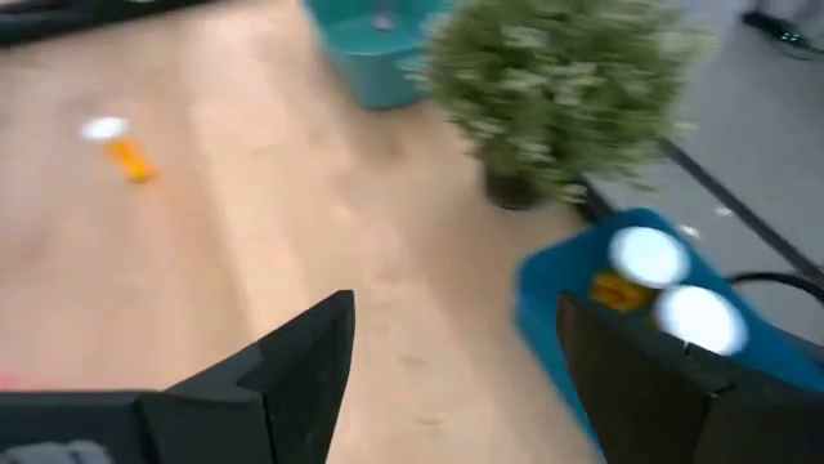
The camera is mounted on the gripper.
Horizontal move in the image needed to bring the white cap near (699, 317) to the blue bin near (376, 63): left.
Sliding the white cap near (699, 317) over to the blue bin near (376, 63) would move it in the image in this vertical direction: up.
With the white cap near (699, 317) as reference, camera depth of the blue bin near (376, 63): farther.
